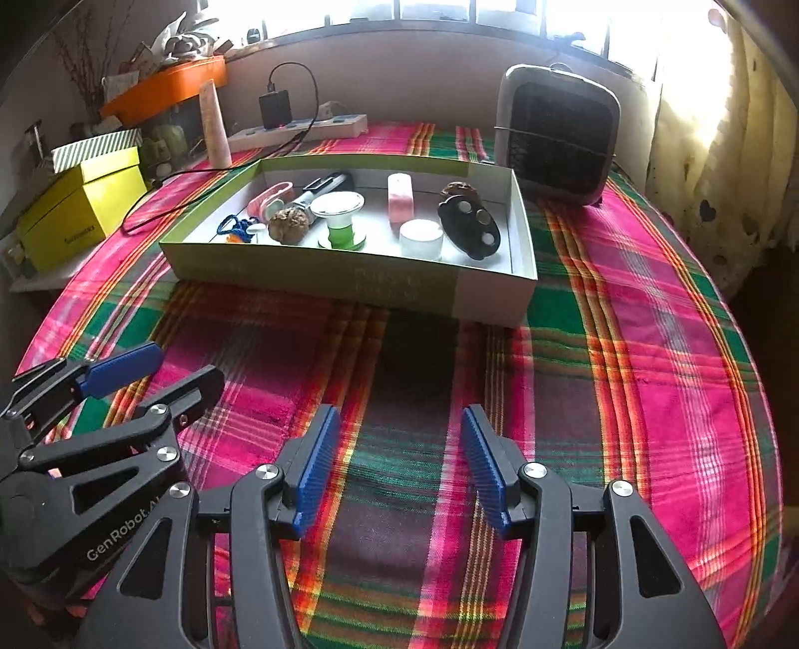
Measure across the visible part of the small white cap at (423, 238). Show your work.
True span ≈ 2.6 cm
Edge pixels: (399, 235), (442, 242)
Apparent span = sqrt((442 - 399)^2 + (242 - 235)^2) = 44 px
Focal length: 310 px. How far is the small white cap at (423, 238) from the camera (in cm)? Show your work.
Depth = focal length * true span / apparent span = 310 * 2.6 / 44 = 18.3 cm
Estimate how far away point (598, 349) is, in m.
0.145
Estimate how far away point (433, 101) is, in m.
0.457
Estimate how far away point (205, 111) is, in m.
0.278
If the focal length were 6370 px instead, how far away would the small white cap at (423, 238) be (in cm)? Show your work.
Depth = focal length * true span / apparent span = 6370 * 2.6 / 44 = 376.4 cm
